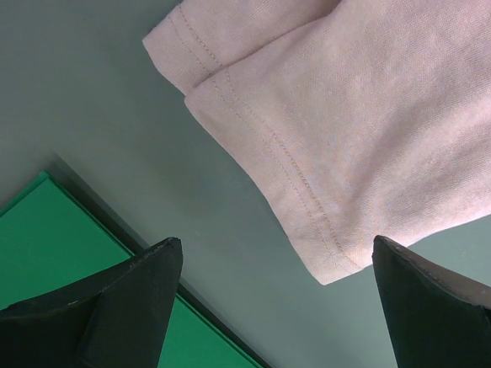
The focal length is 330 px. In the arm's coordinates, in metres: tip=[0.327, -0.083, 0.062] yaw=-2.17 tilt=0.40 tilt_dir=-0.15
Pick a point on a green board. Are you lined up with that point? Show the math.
Green board: at (53, 244)
Where the gripper would land: (288, 206)
Gap right in the image: about -0.150 m
Gap up in the image: about -0.035 m
Image right, in the arm's axes = (cos(yaw), sin(yaw)) = (cos(-2.17), sin(-2.17)) = (-0.564, -0.826)
Image up, in the arm's axes = (-sin(yaw), cos(yaw)) = (0.826, -0.564)
Move = gap right * image right + gap up * image up = -0.150 * (-0.564, -0.826) + (-0.035) * (0.826, -0.564) = (0.056, 0.144) m
Goal = tip + move = (0.327, -0.083) + (0.056, 0.144) = (0.383, 0.061) m
Distance to move = sqrt(0.056^2 + 0.144^2) = 0.155 m
Lined up (within 0.02 m)? 0.155 >= 0.02, so no
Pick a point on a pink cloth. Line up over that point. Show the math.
Pink cloth: at (376, 117)
Where the gripper would land: (288, 206)
Gap right in the image: about 0.040 m
Gap up in the image: about 0.050 m
Image right, in the arm's axes = (cos(yaw), sin(yaw)) = (cos(-2.17), sin(-2.17)) = (-0.564, -0.826)
Image up, in the arm's axes = (-sin(yaw), cos(yaw)) = (0.826, -0.564)
Move = gap right * image right + gap up * image up = 0.040 * (-0.564, -0.826) + 0.050 * (0.826, -0.564) = (0.019, -0.061) m
Goal = tip + move = (0.327, -0.083) + (0.019, -0.061) = (0.346, -0.144) m
Distance to move = sqrt(0.019^2 + (-0.061)^2) = 0.064 m
Lined up before the move (within 0.02 m)? 0.064 >= 0.02, so no
